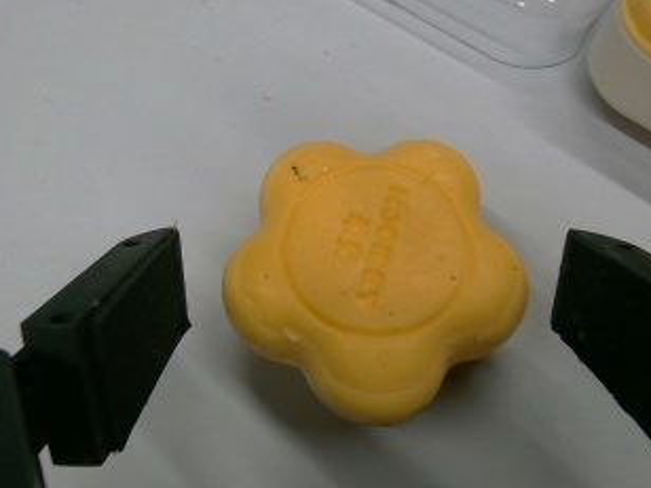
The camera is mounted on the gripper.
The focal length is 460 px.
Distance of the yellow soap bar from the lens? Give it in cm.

approx. 9.1 centimeters

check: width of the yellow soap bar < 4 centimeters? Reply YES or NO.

NO

